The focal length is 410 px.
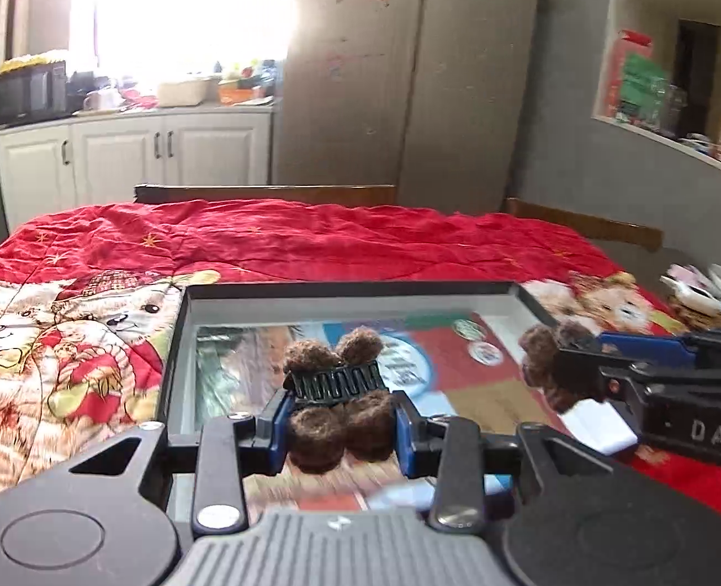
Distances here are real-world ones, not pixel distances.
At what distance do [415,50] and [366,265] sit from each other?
3.652 ft

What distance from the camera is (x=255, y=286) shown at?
0.33 meters

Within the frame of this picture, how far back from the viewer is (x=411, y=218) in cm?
60.3

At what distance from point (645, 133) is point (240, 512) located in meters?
1.35

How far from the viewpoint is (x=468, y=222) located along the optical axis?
626 mm

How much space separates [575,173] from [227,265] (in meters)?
1.28

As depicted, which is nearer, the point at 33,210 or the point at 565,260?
the point at 565,260

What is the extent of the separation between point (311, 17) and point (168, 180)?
36.08 inches

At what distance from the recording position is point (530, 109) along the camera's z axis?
1432 mm

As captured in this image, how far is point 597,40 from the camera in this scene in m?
1.04

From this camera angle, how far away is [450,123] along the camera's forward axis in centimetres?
138.4

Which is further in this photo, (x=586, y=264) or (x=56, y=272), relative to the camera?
(x=586, y=264)

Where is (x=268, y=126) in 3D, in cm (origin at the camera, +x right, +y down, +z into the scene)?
(-37.7, -69.2, 158.0)

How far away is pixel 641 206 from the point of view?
3.278 ft

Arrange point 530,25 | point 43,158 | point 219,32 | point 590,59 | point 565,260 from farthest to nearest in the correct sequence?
point 219,32 → point 43,158 → point 530,25 → point 590,59 → point 565,260

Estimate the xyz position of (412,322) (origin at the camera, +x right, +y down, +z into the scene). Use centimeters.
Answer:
(4.7, 2.7, 36.8)

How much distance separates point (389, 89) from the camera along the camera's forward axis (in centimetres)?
128.0

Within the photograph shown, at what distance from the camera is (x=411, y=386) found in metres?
0.30

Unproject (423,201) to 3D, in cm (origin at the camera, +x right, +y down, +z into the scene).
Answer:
(23.7, -34.5, 151.4)

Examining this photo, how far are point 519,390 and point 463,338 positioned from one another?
0.07 metres

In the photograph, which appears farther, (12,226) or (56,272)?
(12,226)

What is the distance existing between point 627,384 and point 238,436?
13.2cm

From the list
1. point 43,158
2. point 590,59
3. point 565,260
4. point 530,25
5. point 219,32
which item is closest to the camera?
point 565,260
